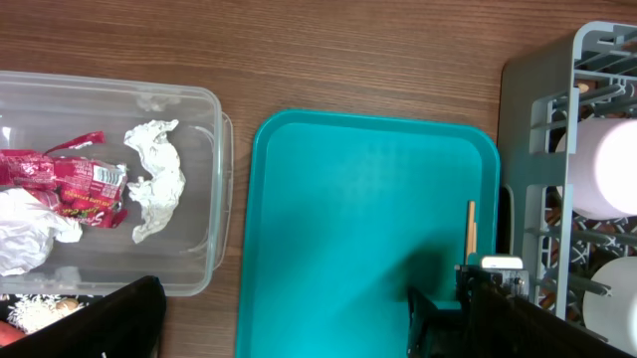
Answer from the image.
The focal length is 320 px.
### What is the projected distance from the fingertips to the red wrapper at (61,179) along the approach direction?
23.8 cm

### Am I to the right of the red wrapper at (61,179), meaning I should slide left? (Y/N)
Y

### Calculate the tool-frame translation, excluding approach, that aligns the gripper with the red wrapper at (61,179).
left 27.9 cm and down 7.9 cm

